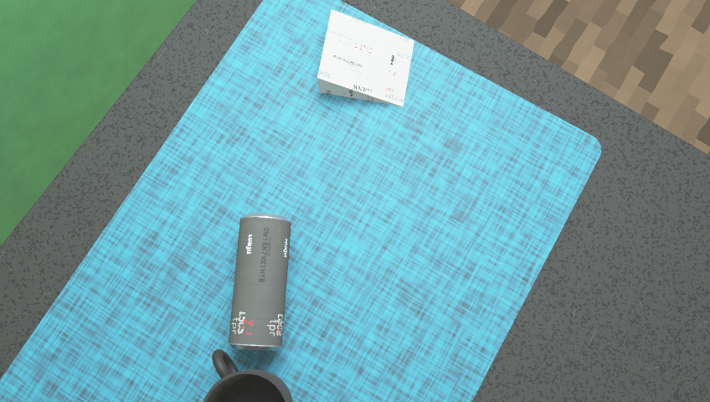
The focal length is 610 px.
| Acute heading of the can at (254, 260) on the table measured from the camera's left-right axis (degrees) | 87 |
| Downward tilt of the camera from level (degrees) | 77 |
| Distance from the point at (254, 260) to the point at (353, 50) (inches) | 10.2 |
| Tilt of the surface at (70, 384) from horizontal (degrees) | 0 |
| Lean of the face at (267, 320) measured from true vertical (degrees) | 60 |
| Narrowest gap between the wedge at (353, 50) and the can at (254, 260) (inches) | 6.1 |
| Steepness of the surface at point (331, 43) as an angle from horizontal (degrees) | 22 |
